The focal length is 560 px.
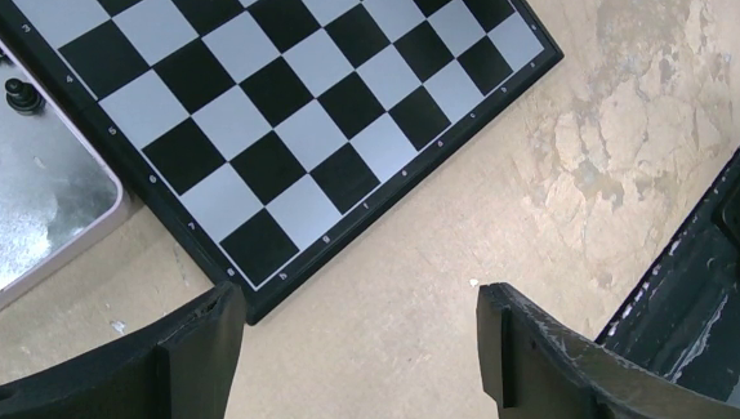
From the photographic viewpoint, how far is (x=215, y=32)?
313mm

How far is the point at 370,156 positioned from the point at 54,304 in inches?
7.29

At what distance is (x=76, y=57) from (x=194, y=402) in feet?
0.79

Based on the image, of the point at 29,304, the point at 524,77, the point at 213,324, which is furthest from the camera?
the point at 524,77

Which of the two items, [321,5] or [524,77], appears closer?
[321,5]

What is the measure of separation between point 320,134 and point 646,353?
0.28m

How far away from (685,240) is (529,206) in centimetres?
14.3

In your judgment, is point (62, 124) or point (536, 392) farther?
point (62, 124)

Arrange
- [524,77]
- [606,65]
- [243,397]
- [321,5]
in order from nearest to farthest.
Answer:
[243,397] → [321,5] → [524,77] → [606,65]

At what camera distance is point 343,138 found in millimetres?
329

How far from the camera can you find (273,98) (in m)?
0.32

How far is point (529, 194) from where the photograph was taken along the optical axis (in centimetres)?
38.5

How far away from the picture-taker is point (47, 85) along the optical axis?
0.940 feet

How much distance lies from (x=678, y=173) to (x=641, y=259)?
0.08 meters

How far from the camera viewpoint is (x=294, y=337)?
1.064 feet

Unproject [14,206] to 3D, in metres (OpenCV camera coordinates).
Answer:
(-0.178, -0.001, 0.285)

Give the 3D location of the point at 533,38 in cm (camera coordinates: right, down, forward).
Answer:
(11.5, -12.0, 38.1)

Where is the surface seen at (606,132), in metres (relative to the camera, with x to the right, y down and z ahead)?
(0.181, -0.059, 0.413)

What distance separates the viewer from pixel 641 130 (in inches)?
16.70

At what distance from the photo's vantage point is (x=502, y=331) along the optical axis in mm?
130

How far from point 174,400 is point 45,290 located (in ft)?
0.74

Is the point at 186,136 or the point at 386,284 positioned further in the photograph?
the point at 386,284

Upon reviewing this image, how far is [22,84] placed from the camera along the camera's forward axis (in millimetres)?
275
